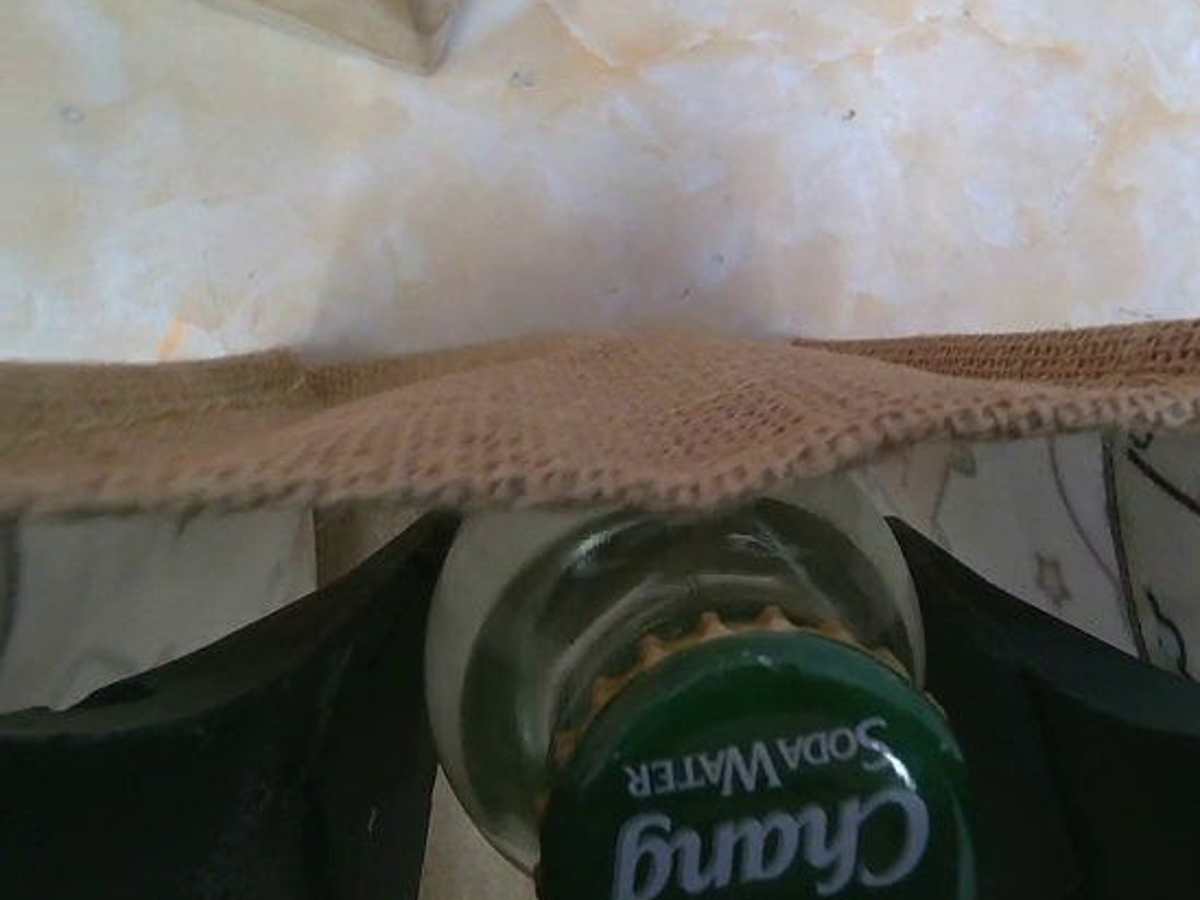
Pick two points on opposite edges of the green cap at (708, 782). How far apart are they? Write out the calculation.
Real size ≈ 3.7 cm
Edge pixels: (558, 782), (967, 782)
Apparent size = 967 - 558 = 409 px
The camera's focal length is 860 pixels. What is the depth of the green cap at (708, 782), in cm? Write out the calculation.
Distance = focal length * real size / apparent size = 860 * 3.7 / 409 = 7.8 cm
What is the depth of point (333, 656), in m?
0.087
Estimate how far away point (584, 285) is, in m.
0.218
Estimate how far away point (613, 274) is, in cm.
22.0
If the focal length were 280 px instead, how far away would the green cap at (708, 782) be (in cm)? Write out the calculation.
Distance = focal length * real size / apparent size = 280 * 3.7 / 409 = 2.5 cm
